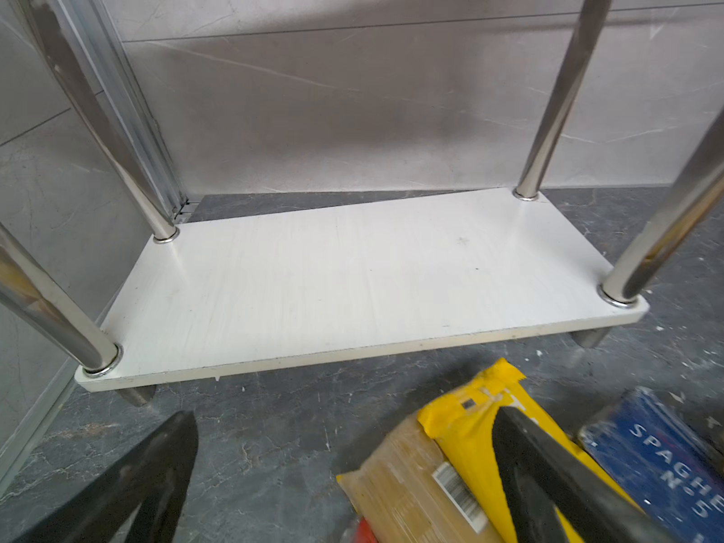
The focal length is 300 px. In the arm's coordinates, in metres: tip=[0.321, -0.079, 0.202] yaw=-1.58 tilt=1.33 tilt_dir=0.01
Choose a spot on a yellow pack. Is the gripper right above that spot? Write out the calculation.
Yellow pack: pixel (462, 423)
Where the gripper would land: (354, 529)
Error right in the picture ≈ 0.084 m
Error up in the picture ≈ 0.060 m
Picture right, in the arm's axes = (cos(yaw), sin(yaw)) = (cos(-1.58), sin(-1.58)) = (-0.009, -1.000)
Picture up, in the arm's axes = (-sin(yaw), cos(yaw)) = (1.000, -0.009)
Move = error right × picture right + error up × picture up = 0.084 × (-0.009, -1.000) + 0.060 × (1.000, -0.009) = (0.059, -0.085) m
New position = tip + move = (0.321, -0.079) + (0.059, -0.085) = (0.380, -0.164) m
Length of the move = √(0.059² + (-0.085)²) = 0.103 m
Lined up (within 0.02 m)? 0.103 ≥ 0.02, so no
